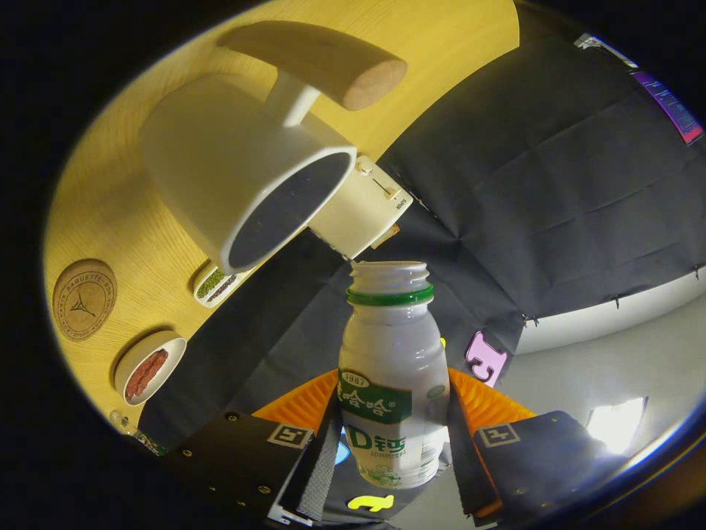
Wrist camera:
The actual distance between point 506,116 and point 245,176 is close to 1.002m.
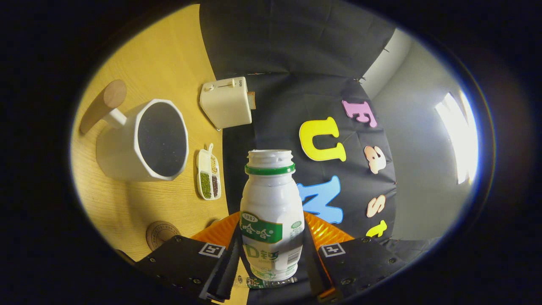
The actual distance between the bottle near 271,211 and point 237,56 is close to 1.113m.
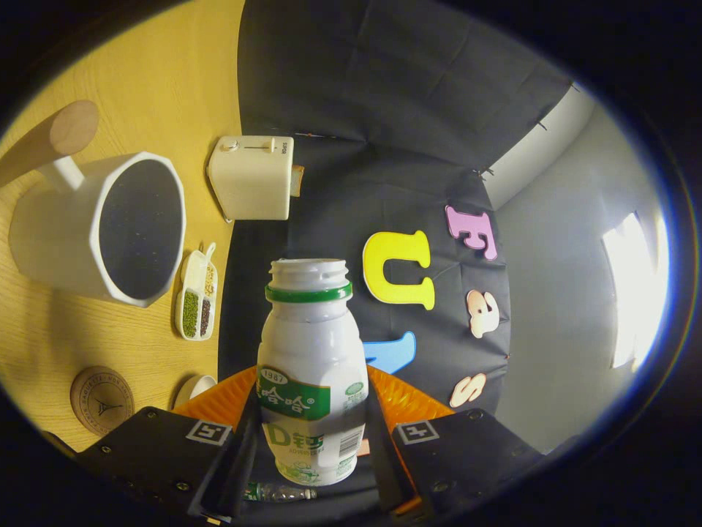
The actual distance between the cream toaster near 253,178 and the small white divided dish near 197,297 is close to 0.330m.
